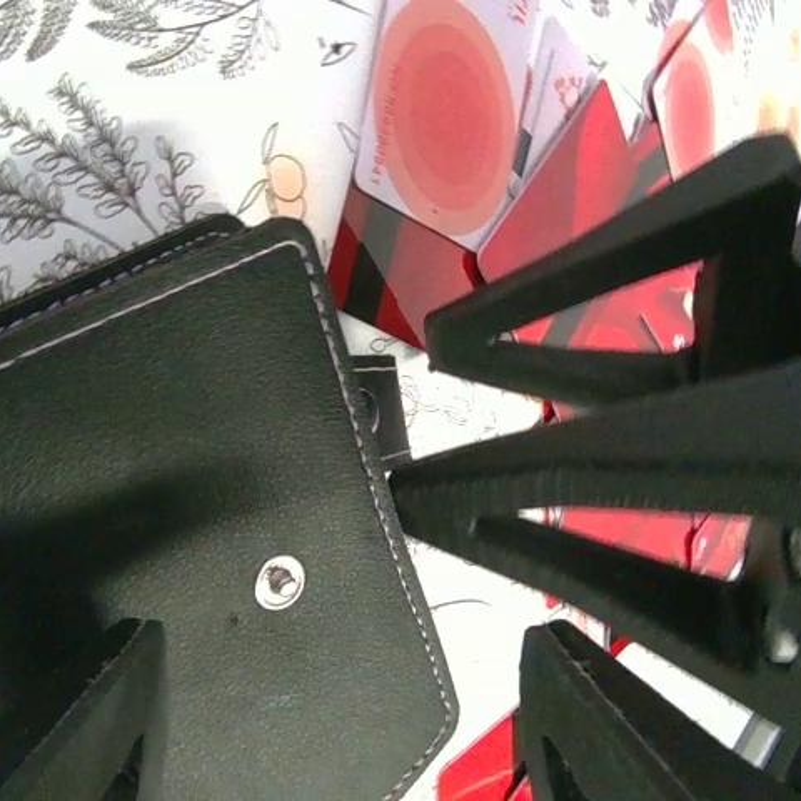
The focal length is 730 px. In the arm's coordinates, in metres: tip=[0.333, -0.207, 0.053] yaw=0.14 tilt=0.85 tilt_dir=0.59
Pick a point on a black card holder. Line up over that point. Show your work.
Black card holder: at (89, 466)
Spot straight below the gripper: (235, 609)
Offset right in the picture ≈ -0.022 m
Offset up in the picture ≈ 0.026 m
Picture right, in the arm's axes = (cos(yaw), sin(yaw)) = (cos(0.14), sin(0.14)) = (0.990, 0.140)
Picture up, in the arm's axes = (-sin(yaw), cos(yaw)) = (-0.140, 0.990)
Move = offset right × picture right + offset up × picture up = -0.022 × (0.990, 0.140) + 0.026 × (-0.140, 0.990) = (-0.025, 0.023) m
Target = tip + move = (0.333, -0.207) + (-0.025, 0.023) = (0.308, -0.184) m
Length of the move = √((-0.025)² + 0.023²) = 0.034 m
Lined up already (within 0.02 m)? 0.034 ≥ 0.02, so no
